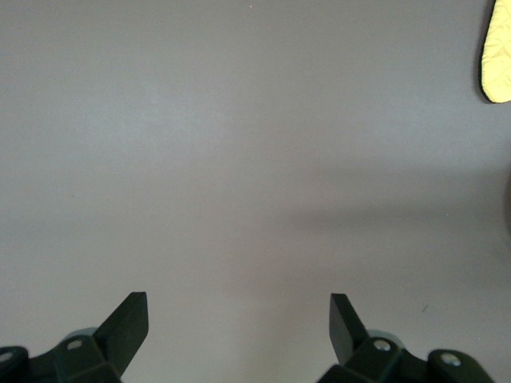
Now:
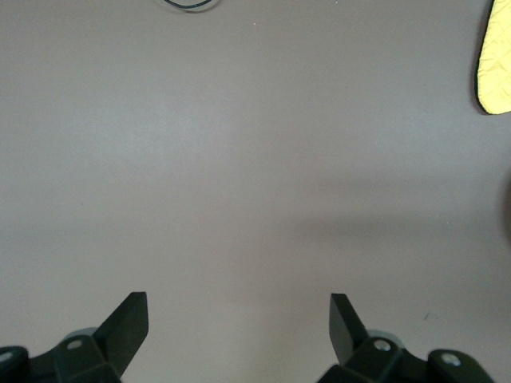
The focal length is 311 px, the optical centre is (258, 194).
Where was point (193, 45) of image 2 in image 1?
[186, 30]
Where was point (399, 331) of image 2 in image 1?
[397, 324]
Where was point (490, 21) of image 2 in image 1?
[496, 4]
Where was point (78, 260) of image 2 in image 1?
[69, 254]
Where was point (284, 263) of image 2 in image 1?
[282, 256]
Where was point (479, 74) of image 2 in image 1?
[483, 61]
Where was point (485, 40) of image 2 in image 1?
[490, 25]
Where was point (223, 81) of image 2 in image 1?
[219, 68]
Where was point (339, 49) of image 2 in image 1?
[339, 35]
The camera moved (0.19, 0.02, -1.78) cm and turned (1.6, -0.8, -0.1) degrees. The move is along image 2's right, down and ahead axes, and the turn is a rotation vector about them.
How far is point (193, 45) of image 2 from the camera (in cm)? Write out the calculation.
Same point in image 1: (186, 30)
Lens distortion: small
Without the rotation = (186, 30) rotated by (-1.6, 0.8, 0.1) degrees = (192, 41)
Disparity in y = 41 - 45 = -4 px, too small to triangulate
Depth by eye ≈ 57.8 cm
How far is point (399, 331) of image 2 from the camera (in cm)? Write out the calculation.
Same point in image 1: (397, 324)
Lens distortion: small
Without the rotation = (397, 324) rotated by (-1.6, 0.8, 0.1) degrees = (404, 335)
Disparity in x = 404 - 399 = 5 px, too small to triangulate
Depth by eye ≈ 65.1 cm
